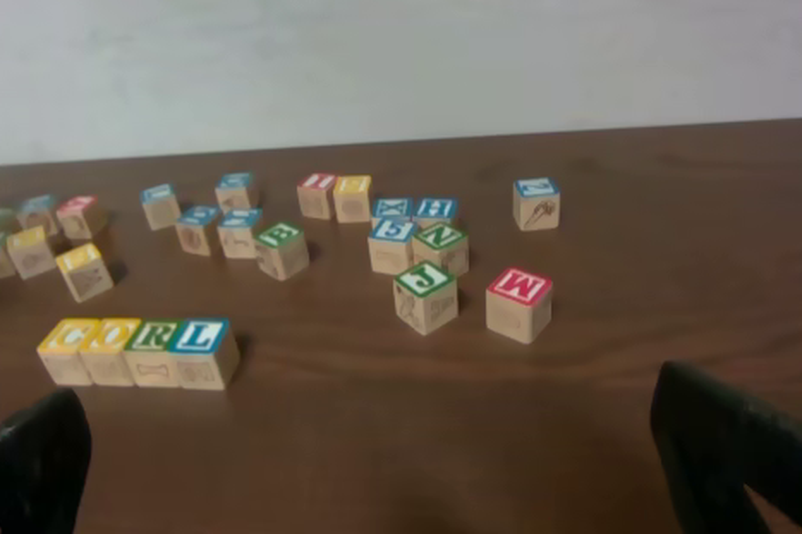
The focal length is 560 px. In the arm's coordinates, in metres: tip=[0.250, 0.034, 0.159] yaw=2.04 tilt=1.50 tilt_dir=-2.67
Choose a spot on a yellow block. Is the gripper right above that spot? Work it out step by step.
Yellow block: at (74, 330)
Spot straight below the gripper: below the image
Offset right in the image: about -0.198 m
Offset up in the image: about 0.214 m
Image right, in the arm's axes = (cos(yaw), sin(yaw)) = (cos(2.04), sin(2.04)) = (-0.452, 0.892)
Image up, in the arm's axes = (-sin(yaw), cos(yaw)) = (-0.892, -0.452)
Move = offset right * image right + offset up * image up = -0.198 * (-0.452, 0.892) + 0.214 * (-0.892, -0.452) = (-0.101, -0.273) m
Target = tip + move = (0.250, 0.034) + (-0.101, -0.273) = (0.149, -0.239) m
Distance to move = sqrt((-0.101)^2 + (-0.273)^2) = 0.291 m
Lined up (within 0.02 m)? 0.291 >= 0.02, so no
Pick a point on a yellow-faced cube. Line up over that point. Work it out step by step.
Yellow-faced cube: at (81, 267)
Spot straight below the gripper: below the image
Offset right in the image: about -0.228 m
Offset up in the image: about 0.292 m
Image right, in the arm's axes = (cos(yaw), sin(yaw)) = (cos(2.04), sin(2.04)) = (-0.452, 0.892)
Image up, in the arm's axes = (-sin(yaw), cos(yaw)) = (-0.892, -0.452)
Move = offset right * image right + offset up * image up = -0.228 * (-0.452, 0.892) + 0.292 * (-0.892, -0.452) = (-0.157, -0.335) m
Target = tip + move = (0.250, 0.034) + (-0.157, -0.335) = (0.093, -0.301) m
Distance to move = sqrt((-0.157)^2 + (-0.335)^2) = 0.370 m
Lined up to begin with (within 0.02 m)? 0.370 >= 0.02, so no
